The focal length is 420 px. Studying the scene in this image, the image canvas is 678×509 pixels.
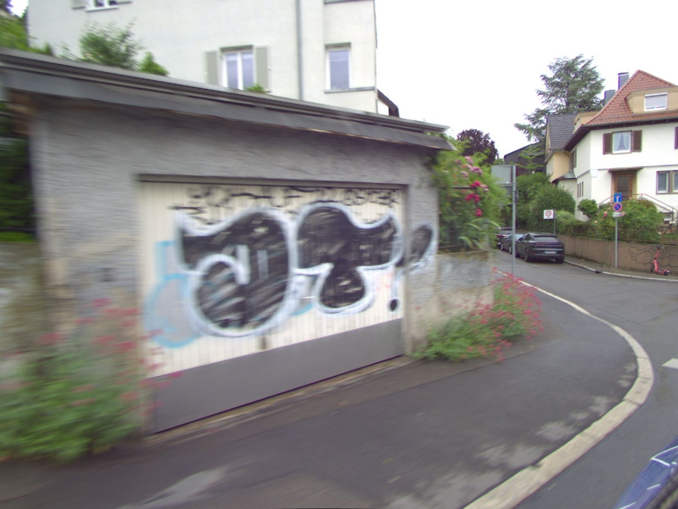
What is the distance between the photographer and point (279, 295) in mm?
4445

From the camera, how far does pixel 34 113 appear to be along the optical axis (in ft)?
9.61

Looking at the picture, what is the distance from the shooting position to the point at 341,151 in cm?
473

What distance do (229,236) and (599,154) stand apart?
3283 centimetres

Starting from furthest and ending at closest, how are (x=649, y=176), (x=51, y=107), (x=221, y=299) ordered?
(x=649, y=176), (x=221, y=299), (x=51, y=107)

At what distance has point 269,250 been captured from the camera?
14.2 ft

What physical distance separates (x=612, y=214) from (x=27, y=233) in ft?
80.8

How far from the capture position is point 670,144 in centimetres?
2839

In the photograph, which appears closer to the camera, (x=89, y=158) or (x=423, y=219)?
(x=89, y=158)

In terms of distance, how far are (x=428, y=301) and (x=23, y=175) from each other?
15.5 ft

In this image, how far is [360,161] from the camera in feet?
16.3

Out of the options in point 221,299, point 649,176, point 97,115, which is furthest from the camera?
point 649,176

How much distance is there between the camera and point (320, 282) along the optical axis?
15.7 feet

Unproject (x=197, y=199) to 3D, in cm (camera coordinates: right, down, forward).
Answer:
(-130, -48, 381)

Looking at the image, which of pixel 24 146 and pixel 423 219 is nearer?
pixel 24 146

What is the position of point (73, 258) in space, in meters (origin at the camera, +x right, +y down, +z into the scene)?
(-2.00, 0.03, 3.12)

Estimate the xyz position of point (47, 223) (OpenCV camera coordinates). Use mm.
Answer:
(-2135, -219, 3016)

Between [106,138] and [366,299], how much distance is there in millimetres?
3286

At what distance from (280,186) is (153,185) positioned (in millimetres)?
1293

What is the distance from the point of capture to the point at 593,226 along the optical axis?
2421cm

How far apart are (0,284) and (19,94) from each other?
128cm

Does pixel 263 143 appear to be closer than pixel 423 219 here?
Yes

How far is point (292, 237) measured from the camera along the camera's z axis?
4.54 m
